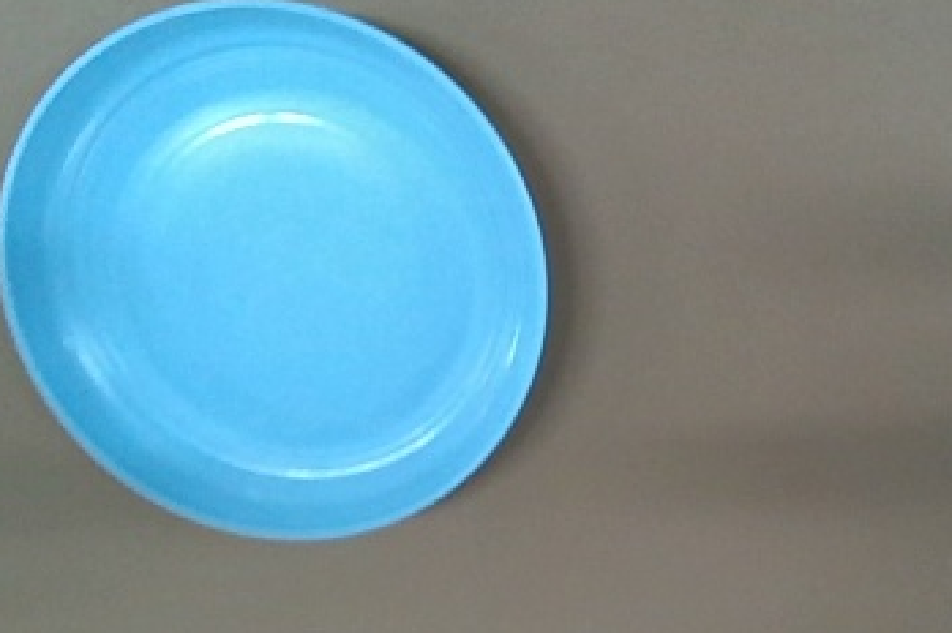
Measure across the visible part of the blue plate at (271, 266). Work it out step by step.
True size: about 19.7 cm
Edges: (272, 1), (272, 536)
Apparent size = 536 - 1 = 535 px
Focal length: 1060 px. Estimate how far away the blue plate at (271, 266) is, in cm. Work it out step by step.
Distance from the camera = focal length * true size / apparent size = 1060 * 19.7 / 535 = 39.0 cm
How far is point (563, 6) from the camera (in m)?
0.368
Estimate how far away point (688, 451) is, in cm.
41.7
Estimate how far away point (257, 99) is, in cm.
37.2
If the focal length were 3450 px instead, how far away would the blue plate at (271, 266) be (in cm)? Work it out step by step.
Distance from the camera = focal length * true size / apparent size = 3450 * 19.7 / 535 = 127.0 cm
